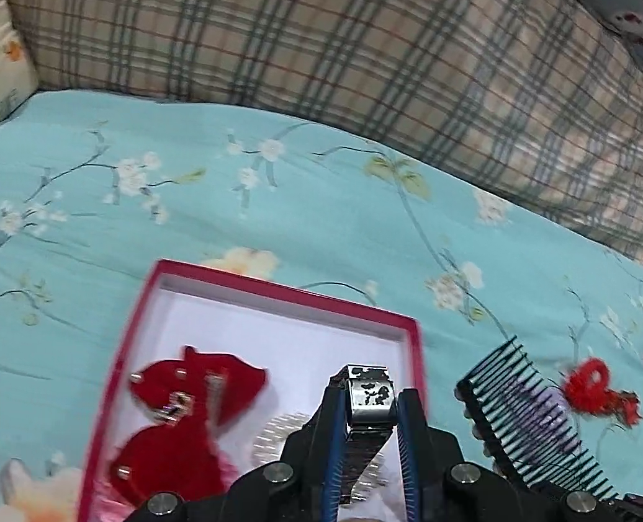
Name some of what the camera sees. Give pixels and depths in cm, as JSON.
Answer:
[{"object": "red bow", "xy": [190, 421], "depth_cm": 18.9}, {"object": "metal wristwatch", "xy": [366, 399], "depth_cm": 11.4}, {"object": "red-rimmed box", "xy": [290, 300], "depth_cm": 29.0}]

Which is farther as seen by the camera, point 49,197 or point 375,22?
point 375,22

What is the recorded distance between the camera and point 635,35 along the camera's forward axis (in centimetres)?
34.0

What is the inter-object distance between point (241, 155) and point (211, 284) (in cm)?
14.6

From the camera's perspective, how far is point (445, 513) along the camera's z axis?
64 mm

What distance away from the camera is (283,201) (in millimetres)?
351

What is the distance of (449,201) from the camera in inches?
16.45

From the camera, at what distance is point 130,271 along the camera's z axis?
0.277m

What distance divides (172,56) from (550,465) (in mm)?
483

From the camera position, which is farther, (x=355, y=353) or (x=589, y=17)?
(x=589, y=17)

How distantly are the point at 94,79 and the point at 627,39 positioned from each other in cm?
71.1

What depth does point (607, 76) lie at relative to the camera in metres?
0.380

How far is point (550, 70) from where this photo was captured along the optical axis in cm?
37.9

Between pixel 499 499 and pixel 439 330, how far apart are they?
0.288 meters

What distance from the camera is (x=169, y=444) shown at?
16.5 cm

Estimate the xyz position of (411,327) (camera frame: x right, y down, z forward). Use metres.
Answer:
(0.073, 0.054, 0.303)

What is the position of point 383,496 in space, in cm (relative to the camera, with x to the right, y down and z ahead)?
(3.8, 15.8, 22.0)

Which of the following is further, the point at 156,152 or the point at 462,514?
the point at 156,152
